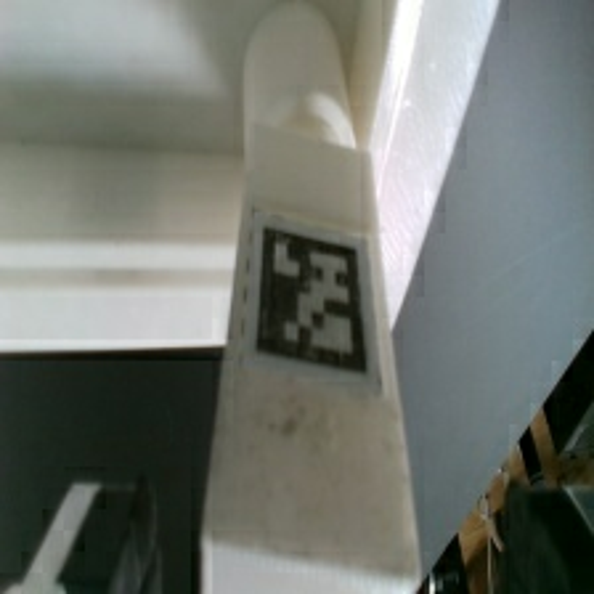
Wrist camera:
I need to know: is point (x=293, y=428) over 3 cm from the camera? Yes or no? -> Yes.
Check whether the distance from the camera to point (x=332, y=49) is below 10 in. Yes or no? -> Yes.
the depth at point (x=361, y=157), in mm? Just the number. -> 106
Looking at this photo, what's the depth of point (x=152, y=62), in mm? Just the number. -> 134
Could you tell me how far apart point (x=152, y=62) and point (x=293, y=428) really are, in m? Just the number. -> 0.097
